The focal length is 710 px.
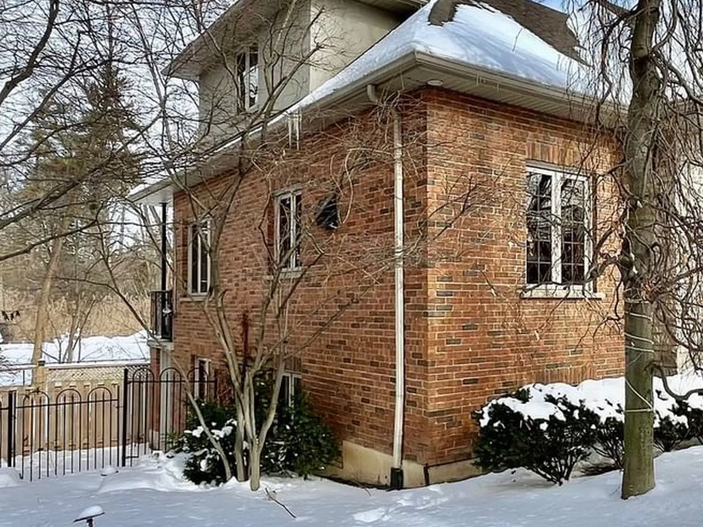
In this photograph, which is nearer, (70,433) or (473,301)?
(473,301)

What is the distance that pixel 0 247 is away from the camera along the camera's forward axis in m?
9.13

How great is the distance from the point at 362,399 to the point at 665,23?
17.4 feet

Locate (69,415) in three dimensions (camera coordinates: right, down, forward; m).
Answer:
(-3.83, 2.23, 11.51)

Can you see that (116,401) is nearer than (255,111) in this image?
No

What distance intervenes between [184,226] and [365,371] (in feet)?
15.2

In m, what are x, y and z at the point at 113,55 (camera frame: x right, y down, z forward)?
(-1.60, -1.49, 5.76)

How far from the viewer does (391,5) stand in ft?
33.2

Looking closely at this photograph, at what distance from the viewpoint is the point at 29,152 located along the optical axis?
18.0 ft

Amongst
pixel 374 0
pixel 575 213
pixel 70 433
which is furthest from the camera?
pixel 70 433

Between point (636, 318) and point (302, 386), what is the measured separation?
202 inches

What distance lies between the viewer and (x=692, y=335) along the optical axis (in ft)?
17.3

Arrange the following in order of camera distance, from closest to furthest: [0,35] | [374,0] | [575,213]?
[0,35], [575,213], [374,0]

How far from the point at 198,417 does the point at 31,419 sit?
5.51m

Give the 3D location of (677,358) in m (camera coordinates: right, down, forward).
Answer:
(3.76, 1.11, 7.55)

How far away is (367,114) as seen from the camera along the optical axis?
8.30m

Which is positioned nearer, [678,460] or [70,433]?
[678,460]

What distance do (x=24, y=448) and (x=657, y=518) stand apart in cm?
1088

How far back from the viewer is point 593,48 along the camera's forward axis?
18.1ft

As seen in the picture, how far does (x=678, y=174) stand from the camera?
16.3ft

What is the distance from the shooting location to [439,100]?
7.61 m

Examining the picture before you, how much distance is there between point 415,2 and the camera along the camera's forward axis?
997 cm

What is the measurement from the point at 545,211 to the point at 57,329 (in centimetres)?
3020
